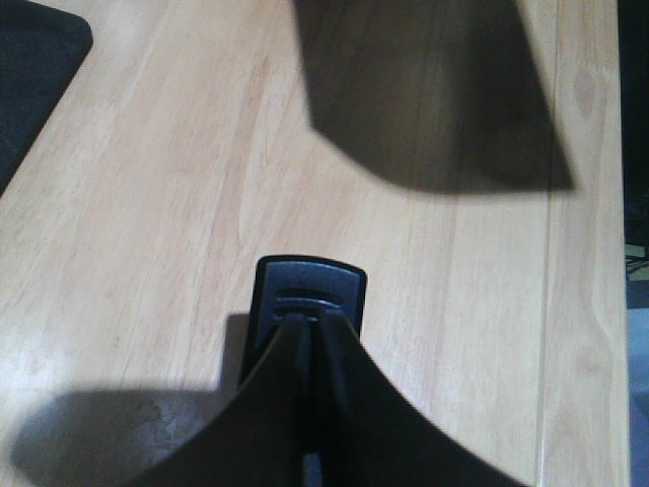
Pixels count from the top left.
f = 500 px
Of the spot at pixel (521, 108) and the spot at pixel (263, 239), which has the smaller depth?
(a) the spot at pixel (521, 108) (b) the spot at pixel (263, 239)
(b)
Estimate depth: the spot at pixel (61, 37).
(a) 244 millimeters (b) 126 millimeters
(a)
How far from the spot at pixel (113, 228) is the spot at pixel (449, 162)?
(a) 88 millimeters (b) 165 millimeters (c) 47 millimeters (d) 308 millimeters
(b)
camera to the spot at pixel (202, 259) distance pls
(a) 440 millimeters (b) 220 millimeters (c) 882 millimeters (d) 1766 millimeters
(b)
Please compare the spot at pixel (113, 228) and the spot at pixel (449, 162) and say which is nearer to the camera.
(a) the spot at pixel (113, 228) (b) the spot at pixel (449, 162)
(a)
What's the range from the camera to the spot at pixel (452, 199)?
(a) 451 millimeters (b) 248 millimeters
(b)
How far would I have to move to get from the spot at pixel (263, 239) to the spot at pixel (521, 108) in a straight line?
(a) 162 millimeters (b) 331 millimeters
(a)
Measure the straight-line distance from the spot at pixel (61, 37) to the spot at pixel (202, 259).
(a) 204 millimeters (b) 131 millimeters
(b)
